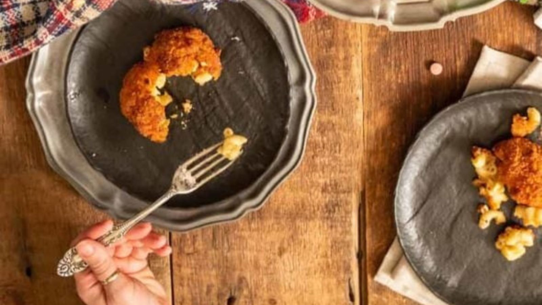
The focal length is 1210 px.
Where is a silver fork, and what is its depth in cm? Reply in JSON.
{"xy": [178, 186], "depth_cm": 110.4}
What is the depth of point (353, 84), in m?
1.13
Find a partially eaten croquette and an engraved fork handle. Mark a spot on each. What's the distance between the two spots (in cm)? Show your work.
Partially eaten croquette: at (155, 74), depth ≈ 109.7 cm
Engraved fork handle: at (108, 238), depth ≈ 107.0 cm
Offset in the image plane ≈ 15.2 cm
Depth offset = 109.7 − 107.0 = 2.7 cm
Straight-line distance = √(offset in the image plane² + depth offset²) = √(15.2² + 2.7²) = 15.4 cm
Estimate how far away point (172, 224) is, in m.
1.13
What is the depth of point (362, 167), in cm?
113.9
